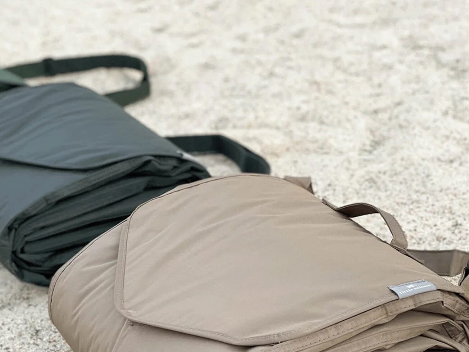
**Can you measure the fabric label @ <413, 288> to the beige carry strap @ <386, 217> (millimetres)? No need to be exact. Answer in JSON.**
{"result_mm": 146}

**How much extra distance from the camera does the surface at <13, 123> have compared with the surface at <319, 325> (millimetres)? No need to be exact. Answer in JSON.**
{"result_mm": 438}

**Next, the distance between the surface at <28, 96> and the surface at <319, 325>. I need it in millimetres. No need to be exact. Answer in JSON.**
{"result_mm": 678}

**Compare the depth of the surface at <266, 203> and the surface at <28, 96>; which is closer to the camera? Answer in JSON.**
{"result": "surface at <266, 203>"}

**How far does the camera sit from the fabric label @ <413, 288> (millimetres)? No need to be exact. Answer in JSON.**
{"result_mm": 1048}

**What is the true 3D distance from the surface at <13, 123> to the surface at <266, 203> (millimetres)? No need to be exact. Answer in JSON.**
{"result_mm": 438}

